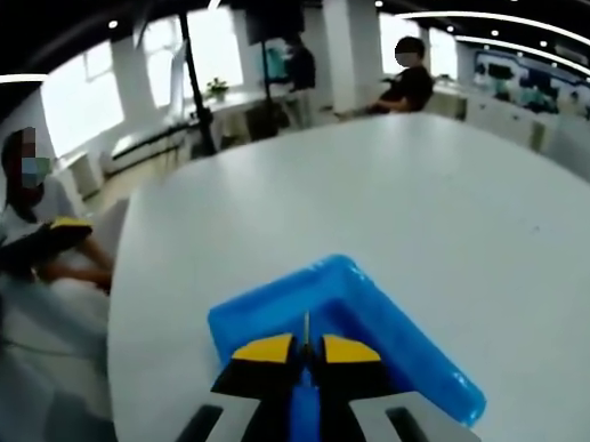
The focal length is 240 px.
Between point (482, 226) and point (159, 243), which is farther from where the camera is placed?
point (159, 243)

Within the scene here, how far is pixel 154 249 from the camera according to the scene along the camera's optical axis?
32.4 cm

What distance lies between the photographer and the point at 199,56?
2906 mm

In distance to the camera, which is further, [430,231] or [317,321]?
[430,231]

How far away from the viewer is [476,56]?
10.654 ft

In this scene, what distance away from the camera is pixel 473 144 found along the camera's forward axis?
549 mm

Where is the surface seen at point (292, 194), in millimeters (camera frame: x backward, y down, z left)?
(-402, -44, 4)

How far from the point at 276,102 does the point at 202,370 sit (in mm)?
2073

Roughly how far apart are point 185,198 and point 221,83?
9.105ft

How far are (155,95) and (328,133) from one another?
368.4cm

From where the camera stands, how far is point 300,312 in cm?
20.7

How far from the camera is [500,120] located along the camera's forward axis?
1522 millimetres

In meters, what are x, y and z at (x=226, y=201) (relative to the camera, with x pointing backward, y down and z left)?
(-0.412, -0.034, 0.120)

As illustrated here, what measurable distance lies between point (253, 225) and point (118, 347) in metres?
0.248

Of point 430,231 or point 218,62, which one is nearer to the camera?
point 430,231

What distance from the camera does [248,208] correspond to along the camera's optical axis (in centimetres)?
38.4

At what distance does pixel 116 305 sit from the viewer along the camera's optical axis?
0.236m
